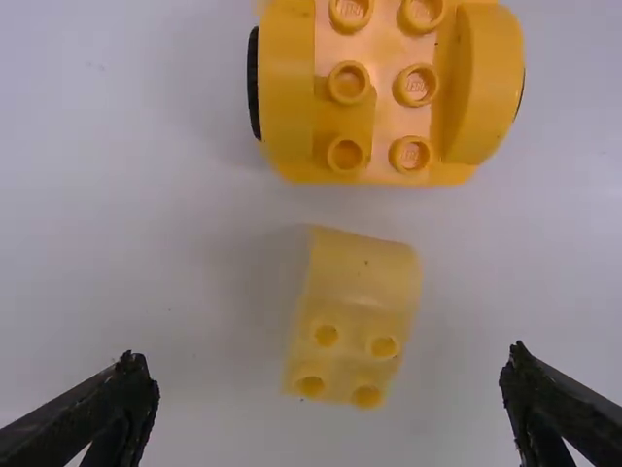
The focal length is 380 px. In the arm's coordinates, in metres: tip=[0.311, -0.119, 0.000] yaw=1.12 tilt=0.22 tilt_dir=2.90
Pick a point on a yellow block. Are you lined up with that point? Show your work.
Yellow block: pixel (354, 315)
Spot straight below the gripper: (322, 356)
Gap right in the picture ≈ 0.009 m
Gap up in the picture ≈ 0.012 m
Picture right, in the arm's axes = (cos(yaw), sin(yaw)) = (cos(1.12), sin(1.12)) = (0.436, 0.900)
Picture up, in the arm's axes = (-sin(yaw), cos(yaw)) = (-0.900, 0.436)
Move = gap right · picture right + gap up · picture up = 0.009 · (0.436, 0.900) + 0.012 · (-0.900, 0.436) = (-0.007, 0.013) m
New position = tip + move = (0.311, -0.119) + (-0.007, 0.013) = (0.304, -0.106) m
Length of the move = √((-0.007)² + 0.013²) = 0.015 m
Lined up (within 0.02 m)? 0.015 < 0.02, so yes
